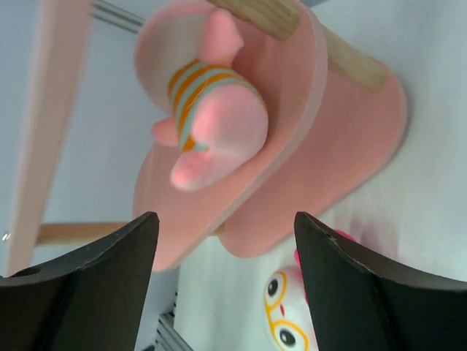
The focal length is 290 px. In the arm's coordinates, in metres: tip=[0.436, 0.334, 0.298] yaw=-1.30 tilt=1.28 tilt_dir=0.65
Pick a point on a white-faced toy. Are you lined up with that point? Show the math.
White-faced toy: pixel (289, 330)
Where the gripper would land, going straight down: (417, 230)
Offset right in the image ≈ -0.130 m
Offset up in the image ≈ -0.118 m
Image right, in the arm's axes = (cos(yaw), sin(yaw)) = (cos(-1.30), sin(-1.30)) = (0.267, -0.964)
Image up, in the arm's axes = (-sin(yaw), cos(yaw)) = (0.964, 0.267)
Move = offset right × image right + offset up × image up = -0.130 × (0.267, -0.964) + (-0.118) × (0.964, 0.267) = (-0.148, 0.094) m
Target = tip + move = (0.436, 0.334) + (-0.148, 0.094) = (0.288, 0.428) m
Distance to move = √((-0.148)² + 0.094²) = 0.175 m
Lined up (within 0.02 m)? 0.175 ≥ 0.02, so no
